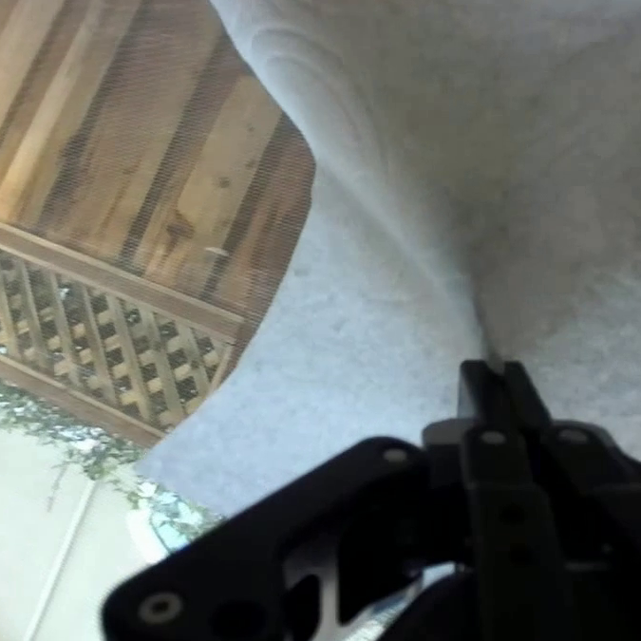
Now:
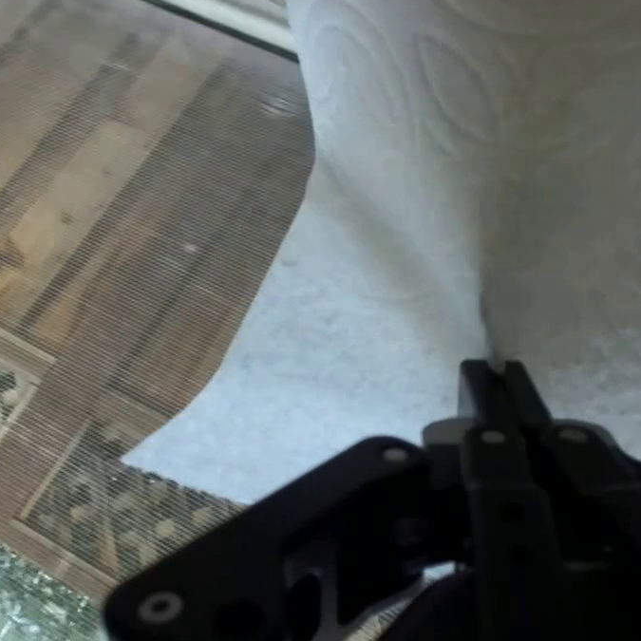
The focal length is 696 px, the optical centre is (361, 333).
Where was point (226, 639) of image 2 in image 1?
on the gripper
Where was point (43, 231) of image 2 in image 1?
[205, 198]
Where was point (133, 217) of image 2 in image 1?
[286, 168]
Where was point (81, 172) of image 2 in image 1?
[228, 133]
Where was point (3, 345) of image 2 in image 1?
[194, 312]
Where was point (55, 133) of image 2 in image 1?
[197, 100]
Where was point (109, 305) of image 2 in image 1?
[280, 257]
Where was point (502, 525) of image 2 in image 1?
on the gripper
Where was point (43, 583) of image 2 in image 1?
hidden
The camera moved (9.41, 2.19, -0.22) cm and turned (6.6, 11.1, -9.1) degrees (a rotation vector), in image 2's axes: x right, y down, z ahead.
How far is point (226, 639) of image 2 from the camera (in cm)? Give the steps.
Match in image 1: it moves with the camera, so can't triangulate
Depth by eye: about 8.7 cm
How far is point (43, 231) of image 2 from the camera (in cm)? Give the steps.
Match in image 1: (205, 198)
Lens distortion: small
With the camera's turn undone = (205, 198) rotated by (-6.6, -11.1, 9.1) degrees = (78, 239)
Disparity in x = 78 - 43 = 35 px
Pixels from centre = 78 - 361 = -283 px
Depth = (focal length * move right - pixels from centre * move ahead) / disparity = (696 * 9.41 - (-283) * (-0.22)) / 35 = (6549.36 - 62.26) / 35 = 6487.1 / 35 = 185.3 cm
